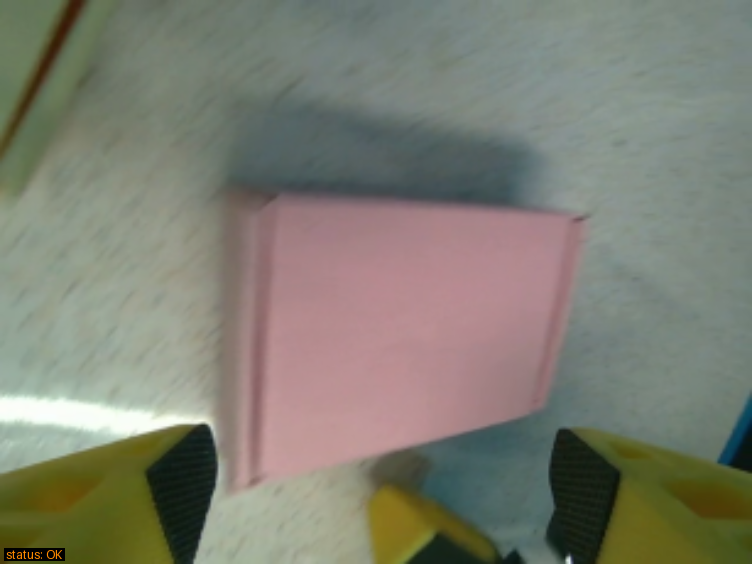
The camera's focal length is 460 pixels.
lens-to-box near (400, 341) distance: 177 millimetres
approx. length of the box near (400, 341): 160 millimetres
